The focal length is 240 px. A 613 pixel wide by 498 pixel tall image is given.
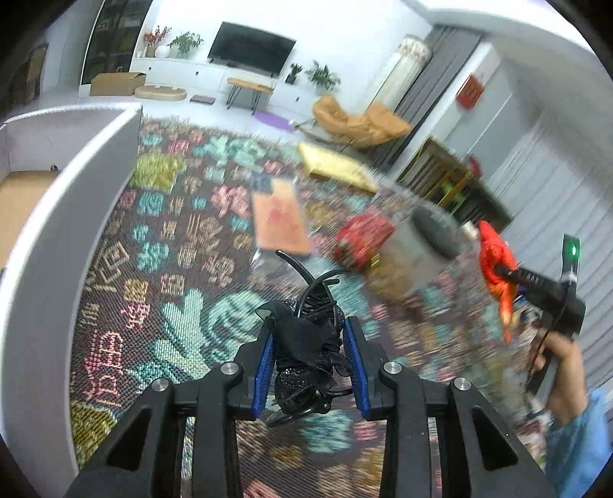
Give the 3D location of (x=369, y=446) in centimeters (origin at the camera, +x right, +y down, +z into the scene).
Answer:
(6.0, 18.5, 18.0)

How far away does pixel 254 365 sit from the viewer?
0.080 m

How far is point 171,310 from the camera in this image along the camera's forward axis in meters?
0.187

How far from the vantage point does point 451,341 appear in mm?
342

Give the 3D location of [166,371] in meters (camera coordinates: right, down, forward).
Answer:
(-0.117, 0.089, 0.153)

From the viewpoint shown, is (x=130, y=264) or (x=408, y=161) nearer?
(x=130, y=264)

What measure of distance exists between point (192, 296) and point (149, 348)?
2.68 inches

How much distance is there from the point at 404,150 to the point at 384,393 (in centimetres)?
280.3

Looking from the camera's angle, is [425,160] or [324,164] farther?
[425,160]

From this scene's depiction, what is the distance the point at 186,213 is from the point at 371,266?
26.2 centimetres

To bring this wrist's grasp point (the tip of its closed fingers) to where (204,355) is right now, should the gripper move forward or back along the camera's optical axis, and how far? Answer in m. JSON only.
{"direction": "forward", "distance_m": 0.048}

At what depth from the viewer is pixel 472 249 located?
748 millimetres

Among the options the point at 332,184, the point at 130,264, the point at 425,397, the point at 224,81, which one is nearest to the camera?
the point at 425,397

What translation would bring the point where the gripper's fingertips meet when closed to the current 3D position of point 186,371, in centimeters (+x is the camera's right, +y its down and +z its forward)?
(-10.2, 5.5, 3.1)

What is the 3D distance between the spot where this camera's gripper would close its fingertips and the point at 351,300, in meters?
0.176

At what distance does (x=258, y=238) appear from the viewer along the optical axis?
0.293m

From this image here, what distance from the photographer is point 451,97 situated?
1.681 metres

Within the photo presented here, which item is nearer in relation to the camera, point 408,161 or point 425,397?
point 425,397

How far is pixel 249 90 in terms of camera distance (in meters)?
1.954

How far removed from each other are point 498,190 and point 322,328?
345.4 cm

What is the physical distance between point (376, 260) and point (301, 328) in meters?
0.238

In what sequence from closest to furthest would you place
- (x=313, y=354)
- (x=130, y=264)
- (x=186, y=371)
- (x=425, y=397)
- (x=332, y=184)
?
(x=425, y=397) < (x=313, y=354) < (x=186, y=371) < (x=130, y=264) < (x=332, y=184)

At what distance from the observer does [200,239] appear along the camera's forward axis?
0.250 metres

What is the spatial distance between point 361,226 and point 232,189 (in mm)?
198

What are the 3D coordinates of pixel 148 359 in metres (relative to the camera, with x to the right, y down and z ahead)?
(-0.133, 0.080, 0.150)

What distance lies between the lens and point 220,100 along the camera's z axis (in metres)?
2.005

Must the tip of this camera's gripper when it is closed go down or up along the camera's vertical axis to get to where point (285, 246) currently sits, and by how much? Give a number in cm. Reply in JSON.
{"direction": "up", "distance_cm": 5.7}
